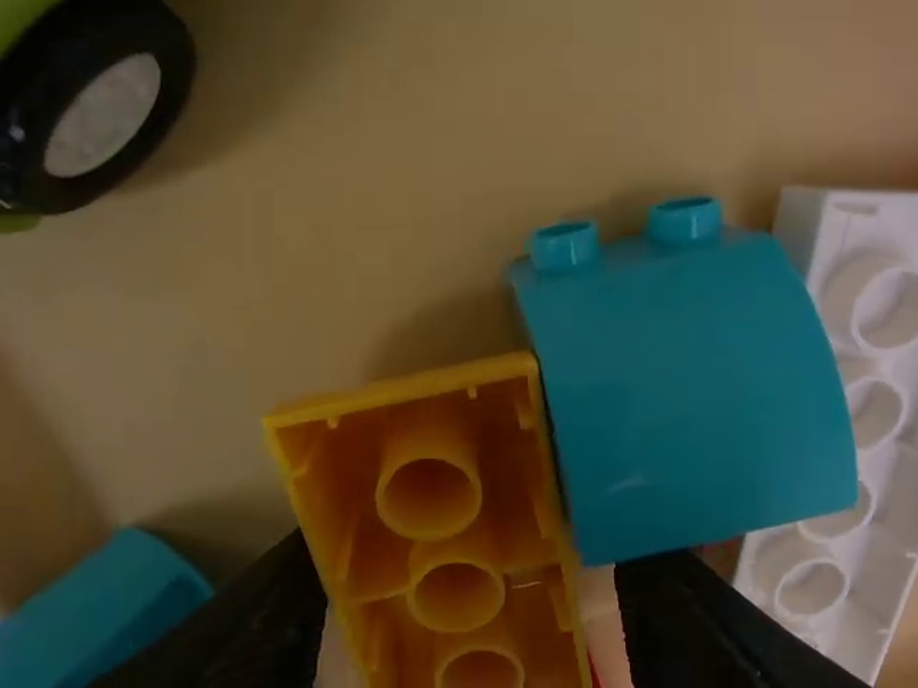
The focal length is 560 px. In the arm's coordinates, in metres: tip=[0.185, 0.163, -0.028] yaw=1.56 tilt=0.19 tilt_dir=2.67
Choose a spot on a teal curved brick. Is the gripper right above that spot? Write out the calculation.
Teal curved brick: pixel (690, 386)
Spot straight below the gripper: (474, 552)
Error right in the image: about 0.023 m
Error up in the image: about 0.038 m
Image right, in the arm's axes = (cos(yaw), sin(yaw)) = (cos(1.56), sin(1.56)) = (0.011, 1.000)
Image up, in the arm's axes = (-sin(yaw), cos(yaw)) = (-1.000, 0.011)
Move = error right * image right + error up * image up = 0.023 * (0.011, 1.000) + 0.038 * (-1.000, 0.011) = (-0.038, 0.023) m
New position = tip + move = (0.185, 0.163) + (-0.038, 0.023) = (0.147, 0.186) m
Distance to move = sqrt((-0.038)^2 + 0.023^2) = 0.044 m
Lined up (within 0.02 m)? 0.044 >= 0.02, so no
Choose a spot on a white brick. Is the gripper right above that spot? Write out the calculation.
White brick: pixel (839, 575)
Spot straight below the gripper: (474, 552)
Error right in the image: about 0.059 m
Error up in the image: about 0.000 m
Image right, in the arm's axes = (cos(yaw), sin(yaw)) = (cos(1.56), sin(1.56)) = (0.011, 1.000)
Image up, in the arm's axes = (-sin(yaw), cos(yaw)) = (-1.000, 0.011)
Move = error right * image right + error up * image up = 0.059 * (0.011, 1.000) + 0.000 * (-1.000, 0.011) = (0.001, 0.059) m
New position = tip + move = (0.185, 0.163) + (0.001, 0.059) = (0.186, 0.222) m
Distance to move = sqrt(0.001^2 + 0.059^2) = 0.059 m
Lined up (within 0.02 m)? 0.059 >= 0.02, so no
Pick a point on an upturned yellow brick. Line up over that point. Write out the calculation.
Upturned yellow brick: pixel (428, 495)
Spot straight below the gripper: (474, 552)
Error right in the image: about -0.007 m
Error up in the image: about 0.021 m
Image right, in the arm's axes = (cos(yaw), sin(yaw)) = (cos(1.56), sin(1.56)) = (0.011, 1.000)
Image up, in the arm's axes = (-sin(yaw), cos(yaw)) = (-1.000, 0.011)
Move = error right * image right + error up * image up = -0.007 * (0.011, 1.000) + 0.021 * (-1.000, 0.011) = (-0.021, -0.007) m
New position = tip + move = (0.185, 0.163) + (-0.021, -0.007) = (0.164, 0.156) m
Distance to move = sqrt((-0.021)^2 + (-0.007)^2) = 0.022 m
Lined up before the move (within 0.02 m)? 0.022 >= 0.02, so no
